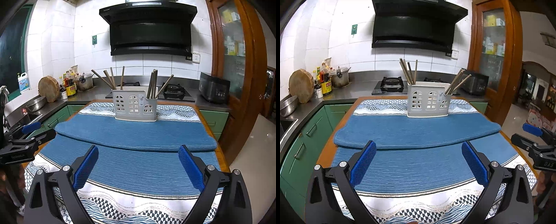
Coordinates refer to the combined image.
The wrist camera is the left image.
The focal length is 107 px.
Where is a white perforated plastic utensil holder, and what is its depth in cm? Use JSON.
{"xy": [135, 105], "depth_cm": 44.1}
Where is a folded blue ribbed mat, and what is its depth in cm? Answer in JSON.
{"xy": [136, 134], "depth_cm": 39.5}
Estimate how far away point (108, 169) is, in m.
0.268
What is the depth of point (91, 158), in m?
0.091
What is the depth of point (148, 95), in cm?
40.3
